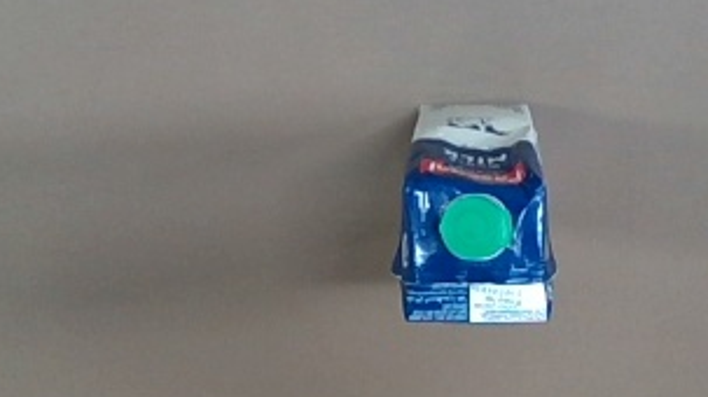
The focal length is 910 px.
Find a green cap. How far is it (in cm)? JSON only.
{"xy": [473, 230], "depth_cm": 43.5}
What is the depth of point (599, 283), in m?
0.65
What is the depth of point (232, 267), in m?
0.66
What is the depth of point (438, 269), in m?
0.44
